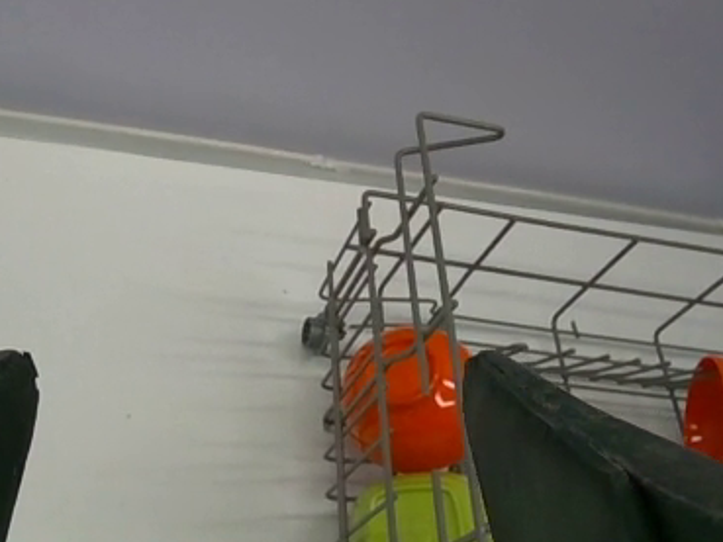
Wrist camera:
Tell me how far into the scene the spot at pixel (381,271) sits, measured from the camera.
[a] 19.5 cm
[b] 10.1 cm
[c] 72.1 cm
[d] 37.5 cm
[c] 72.1 cm

Give an estimate of the distance between the spot at pixel (412,527) and the spot at pixel (255,157).
[a] 15.7 cm
[b] 25.4 cm
[c] 41.1 cm
[d] 66.7 cm
[c] 41.1 cm

Depth estimate for the spot at pixel (36,145), please.
[a] 146.0 cm
[b] 67.1 cm
[c] 30.8 cm
[b] 67.1 cm

